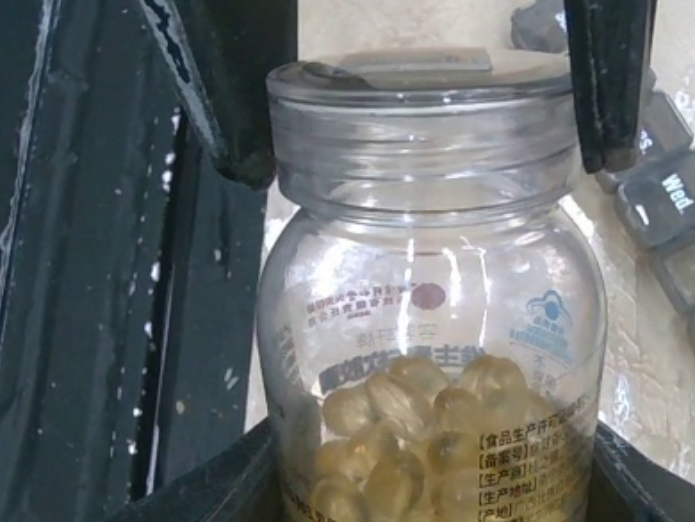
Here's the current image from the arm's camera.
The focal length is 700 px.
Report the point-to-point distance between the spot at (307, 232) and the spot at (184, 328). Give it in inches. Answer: 8.5
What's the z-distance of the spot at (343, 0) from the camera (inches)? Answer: 13.0
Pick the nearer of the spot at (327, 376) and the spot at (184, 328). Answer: spot at (327, 376)
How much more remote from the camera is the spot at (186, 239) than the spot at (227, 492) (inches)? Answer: 8.3
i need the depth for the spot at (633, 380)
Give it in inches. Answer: 10.4
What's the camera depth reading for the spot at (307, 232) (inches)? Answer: 3.6
